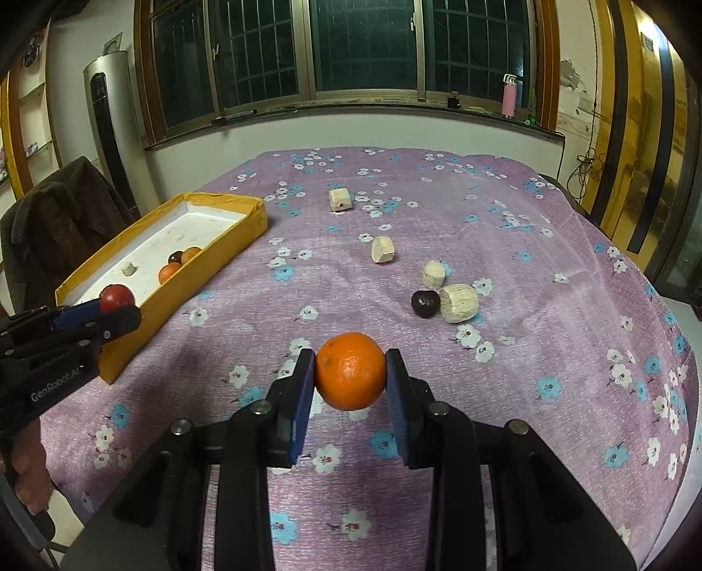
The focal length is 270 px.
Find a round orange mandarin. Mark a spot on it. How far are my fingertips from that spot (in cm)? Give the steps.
Where the fingertips would meet: pixel (350, 364), depth ≈ 12.9 cm
Round orange mandarin: pixel (349, 370), depth ≈ 10.1 cm
Forward = object depth - fingertip depth = 10.1 - 12.9 = -2.8 cm
Right of the fingertips ≈ 0.0 cm
Down from the fingertips ≈ -0.5 cm
Total distance = √(forward² + right² + down²) = √((-2.8)² + 0.0² + (-0.5)²) = 2.8 cm
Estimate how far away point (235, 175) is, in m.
0.585
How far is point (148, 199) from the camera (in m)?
1.464
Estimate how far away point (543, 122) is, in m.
0.852
